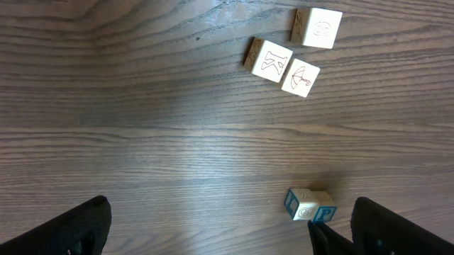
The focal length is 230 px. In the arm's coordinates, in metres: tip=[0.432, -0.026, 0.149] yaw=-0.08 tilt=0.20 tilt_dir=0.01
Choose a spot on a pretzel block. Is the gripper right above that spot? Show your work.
Pretzel block: pixel (301, 204)
Going straight down, the gripper lands at: (196, 97)
Error right in the image ≈ 0.124 m
Error up in the image ≈ -0.140 m
Image right, in the arm's axes = (cos(yaw), sin(yaw)) = (cos(-0.08), sin(-0.08)) = (0.997, -0.080)
Image up, in the arm's axes = (-sin(yaw), cos(yaw)) = (0.080, 0.997)
Move = error right × image right + error up × image up = 0.124 × (0.997, -0.080) + (-0.140) × (0.080, 0.997) = (0.112, -0.150) m
New position = tip + move = (0.432, -0.026) + (0.112, -0.150) = (0.544, -0.176) m
Length of the move = √(0.112² + (-0.150)²) = 0.187 m
Lined up (within 0.02 m)? 0.187 ≥ 0.02, so no
